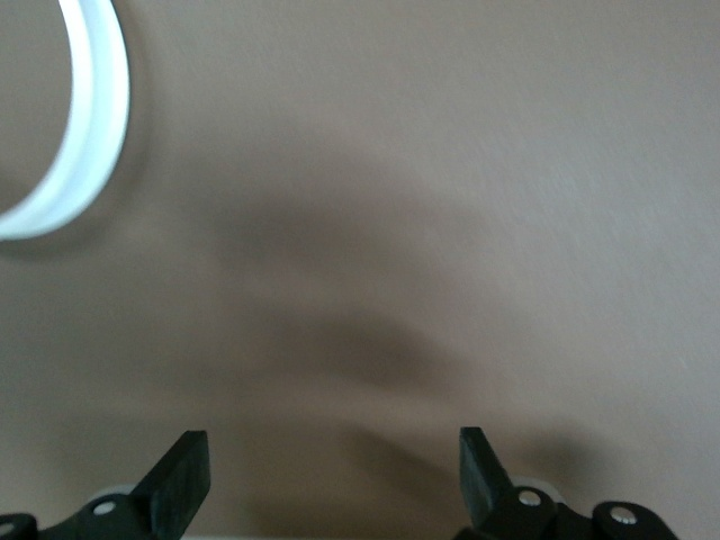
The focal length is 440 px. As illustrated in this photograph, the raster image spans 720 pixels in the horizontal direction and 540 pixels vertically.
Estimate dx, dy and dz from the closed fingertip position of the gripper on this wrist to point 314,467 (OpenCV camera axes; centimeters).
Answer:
(-1.5, 3.7, 5.9)

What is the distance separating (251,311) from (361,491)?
0.108 metres

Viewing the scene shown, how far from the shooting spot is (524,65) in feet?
0.572

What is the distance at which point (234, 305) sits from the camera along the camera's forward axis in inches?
8.40

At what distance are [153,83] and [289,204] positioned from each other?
8.4 centimetres

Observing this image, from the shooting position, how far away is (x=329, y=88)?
7.37 inches

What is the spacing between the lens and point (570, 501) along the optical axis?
20.6 centimetres

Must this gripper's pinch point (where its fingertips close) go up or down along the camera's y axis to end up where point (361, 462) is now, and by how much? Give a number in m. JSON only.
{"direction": "down", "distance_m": 0.033}

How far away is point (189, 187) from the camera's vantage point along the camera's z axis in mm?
205

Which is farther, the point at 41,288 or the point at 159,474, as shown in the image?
the point at 41,288

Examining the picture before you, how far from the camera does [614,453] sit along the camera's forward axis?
19.9 cm

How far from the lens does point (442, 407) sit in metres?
0.207

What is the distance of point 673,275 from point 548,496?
4.97 inches

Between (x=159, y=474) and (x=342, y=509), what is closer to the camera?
(x=159, y=474)

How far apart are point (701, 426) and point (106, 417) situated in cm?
29.4

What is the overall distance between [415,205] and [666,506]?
18.1 centimetres

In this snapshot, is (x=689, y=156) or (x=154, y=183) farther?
(x=154, y=183)

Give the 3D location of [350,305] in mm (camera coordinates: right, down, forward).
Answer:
(-6, 14, 204)

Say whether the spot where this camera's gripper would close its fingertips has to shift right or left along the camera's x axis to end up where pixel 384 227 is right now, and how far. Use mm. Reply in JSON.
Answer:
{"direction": "right", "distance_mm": 20}

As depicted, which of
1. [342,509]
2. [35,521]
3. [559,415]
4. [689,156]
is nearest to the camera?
[35,521]

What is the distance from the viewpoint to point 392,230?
195 millimetres

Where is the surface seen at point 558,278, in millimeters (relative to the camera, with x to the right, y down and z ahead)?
(84, 2, 188)

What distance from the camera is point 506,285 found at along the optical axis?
19.2 centimetres

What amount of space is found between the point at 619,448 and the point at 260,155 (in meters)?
0.211

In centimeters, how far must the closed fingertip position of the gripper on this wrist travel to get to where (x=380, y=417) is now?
5.3

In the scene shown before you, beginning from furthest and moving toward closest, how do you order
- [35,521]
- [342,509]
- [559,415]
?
[342,509] → [559,415] → [35,521]

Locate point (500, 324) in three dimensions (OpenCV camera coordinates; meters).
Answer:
(0.061, 0.022, 0.196)
